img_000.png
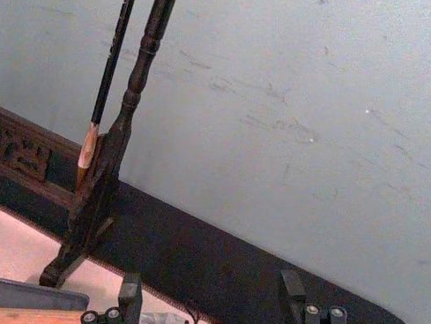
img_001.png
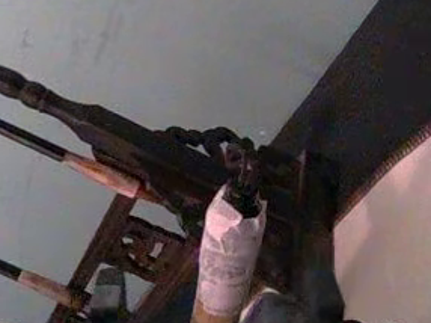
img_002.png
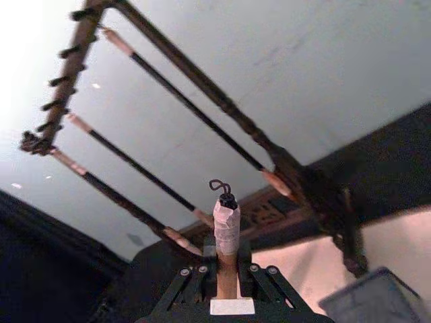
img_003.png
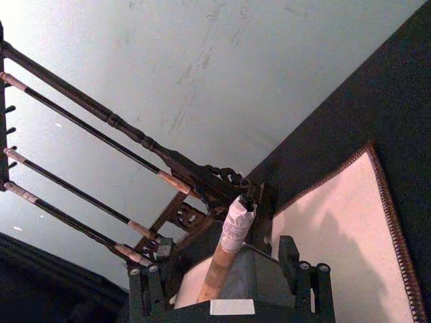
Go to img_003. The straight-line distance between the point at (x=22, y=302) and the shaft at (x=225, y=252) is 1078 millimetres.
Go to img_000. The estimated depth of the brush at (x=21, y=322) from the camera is 172 millimetres.
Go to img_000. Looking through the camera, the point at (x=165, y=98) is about 428 millimetres away.
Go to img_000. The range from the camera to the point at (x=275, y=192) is 435 millimetres.
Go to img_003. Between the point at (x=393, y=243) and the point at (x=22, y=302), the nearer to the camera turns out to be the point at (x=393, y=243).
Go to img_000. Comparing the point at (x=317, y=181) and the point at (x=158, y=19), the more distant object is the point at (x=317, y=181).
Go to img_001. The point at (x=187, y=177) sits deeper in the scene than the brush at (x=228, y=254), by 140 millimetres.
